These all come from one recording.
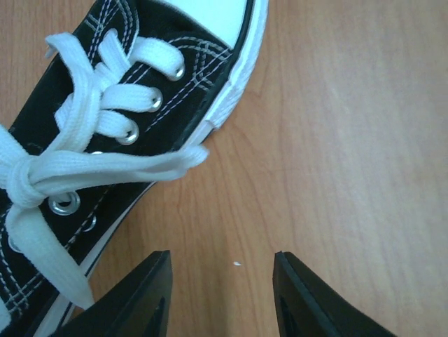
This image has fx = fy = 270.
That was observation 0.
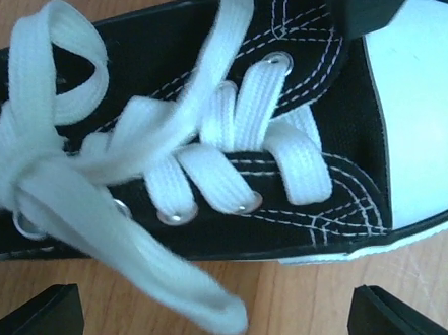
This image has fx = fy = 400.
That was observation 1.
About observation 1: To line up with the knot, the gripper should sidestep left.
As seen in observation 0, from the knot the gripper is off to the right.
